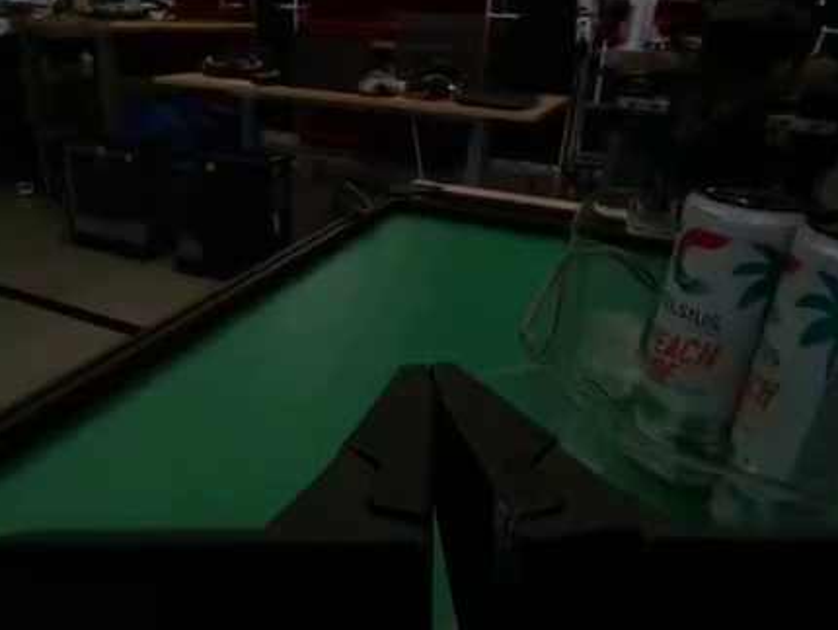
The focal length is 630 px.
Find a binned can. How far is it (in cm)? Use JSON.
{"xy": [741, 223], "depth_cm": 28.1}
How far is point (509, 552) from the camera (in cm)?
6.2
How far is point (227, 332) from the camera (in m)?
0.49
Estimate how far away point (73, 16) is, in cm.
333.8
